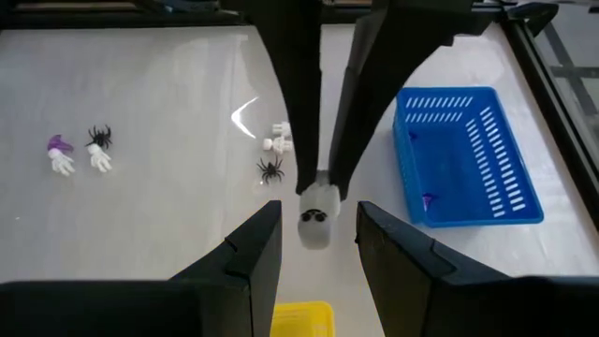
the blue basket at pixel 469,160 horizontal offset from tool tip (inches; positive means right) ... +7
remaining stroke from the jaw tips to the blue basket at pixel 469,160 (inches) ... 9
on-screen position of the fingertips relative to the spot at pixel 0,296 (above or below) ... above
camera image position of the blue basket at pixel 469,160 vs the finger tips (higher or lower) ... higher
